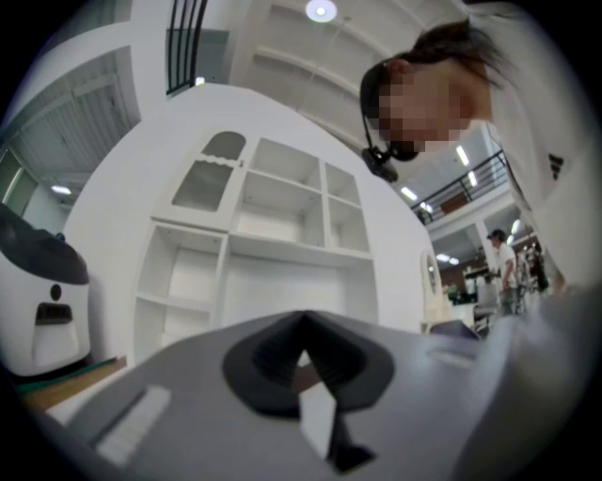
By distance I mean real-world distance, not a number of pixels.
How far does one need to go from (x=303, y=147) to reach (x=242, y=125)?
23.66 inches

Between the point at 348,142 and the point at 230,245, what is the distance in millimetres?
5601

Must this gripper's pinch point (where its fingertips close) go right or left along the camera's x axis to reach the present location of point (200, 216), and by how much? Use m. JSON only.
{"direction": "left", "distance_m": 0.347}

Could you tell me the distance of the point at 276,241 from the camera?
510 mm

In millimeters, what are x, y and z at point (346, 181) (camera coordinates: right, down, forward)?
(328, -441, 974)

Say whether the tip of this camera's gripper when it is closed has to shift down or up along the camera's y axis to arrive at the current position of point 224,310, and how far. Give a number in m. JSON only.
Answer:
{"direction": "down", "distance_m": 0.258}

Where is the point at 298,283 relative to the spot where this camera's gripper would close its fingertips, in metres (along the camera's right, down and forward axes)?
(-0.027, 0.174, 0.635)

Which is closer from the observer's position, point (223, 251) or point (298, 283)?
point (223, 251)

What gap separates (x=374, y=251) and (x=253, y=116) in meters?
1.74

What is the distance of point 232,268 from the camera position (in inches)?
24.94

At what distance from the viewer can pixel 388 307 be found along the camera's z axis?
36.46 inches

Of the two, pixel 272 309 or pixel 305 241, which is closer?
pixel 272 309

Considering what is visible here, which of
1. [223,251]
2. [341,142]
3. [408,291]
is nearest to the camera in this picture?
[223,251]

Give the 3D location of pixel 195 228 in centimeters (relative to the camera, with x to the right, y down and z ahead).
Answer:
(-35.6, -4.2, 40.5)

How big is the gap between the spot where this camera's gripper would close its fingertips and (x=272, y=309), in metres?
0.62

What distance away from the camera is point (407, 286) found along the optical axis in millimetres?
1142

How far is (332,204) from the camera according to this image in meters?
0.78

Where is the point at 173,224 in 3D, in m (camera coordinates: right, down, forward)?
(-0.429, -0.055, 0.375)

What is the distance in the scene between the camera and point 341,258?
68.8 cm

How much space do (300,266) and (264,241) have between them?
33.3 cm

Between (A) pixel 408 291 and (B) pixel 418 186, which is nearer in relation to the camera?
(A) pixel 408 291

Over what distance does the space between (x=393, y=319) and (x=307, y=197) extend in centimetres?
110.9

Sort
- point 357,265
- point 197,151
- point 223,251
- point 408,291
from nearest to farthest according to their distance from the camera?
1. point 223,251
2. point 197,151
3. point 357,265
4. point 408,291

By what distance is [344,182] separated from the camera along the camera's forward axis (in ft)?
3.23

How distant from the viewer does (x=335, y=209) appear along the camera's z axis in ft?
2.73

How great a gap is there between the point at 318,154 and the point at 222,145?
0.92 metres

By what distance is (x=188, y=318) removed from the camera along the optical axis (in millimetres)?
469
